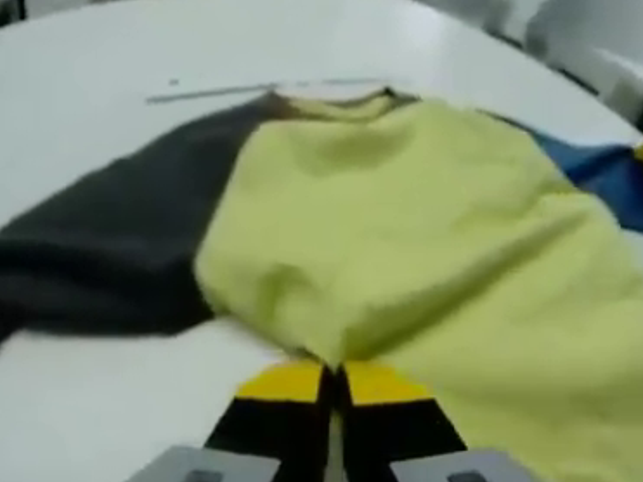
Depth check: which is nearer the camera, the surface at <234, 141> or the dark grey sleeve @ <38, 267>?
Answer: The dark grey sleeve @ <38, 267>
Depth check: which is nearer the camera, the thin pale strip @ <264, 89> or the surface at <354, 68>?
Answer: The thin pale strip @ <264, 89>
Depth check: which is nearer the camera, the blue sleeve @ <619, 172> or the surface at <26, 333>?
Answer: The surface at <26, 333>
